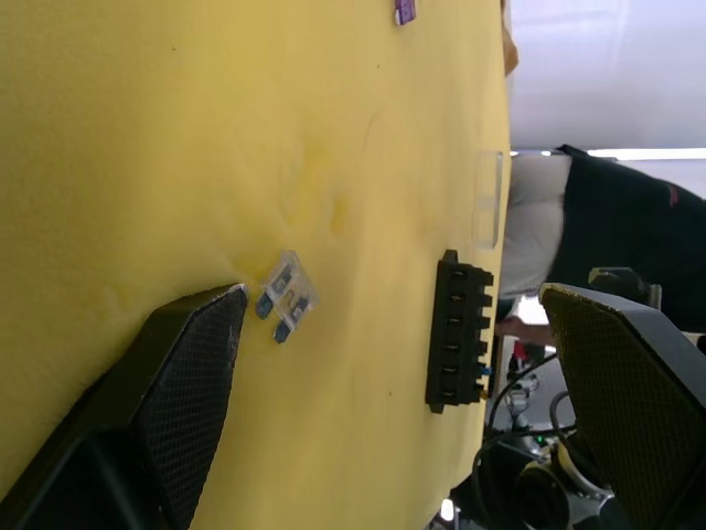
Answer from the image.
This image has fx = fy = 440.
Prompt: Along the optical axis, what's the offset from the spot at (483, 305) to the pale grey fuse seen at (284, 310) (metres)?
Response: -0.179 m

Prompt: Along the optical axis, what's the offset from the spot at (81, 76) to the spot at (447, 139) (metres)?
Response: 0.226 m

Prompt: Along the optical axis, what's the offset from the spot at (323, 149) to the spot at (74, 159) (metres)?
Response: -0.061 m

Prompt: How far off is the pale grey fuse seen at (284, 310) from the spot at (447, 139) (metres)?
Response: 0.217 m

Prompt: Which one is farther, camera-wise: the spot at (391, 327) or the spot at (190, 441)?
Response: The spot at (391, 327)

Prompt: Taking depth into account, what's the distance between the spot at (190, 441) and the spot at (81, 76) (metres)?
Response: 0.059 m

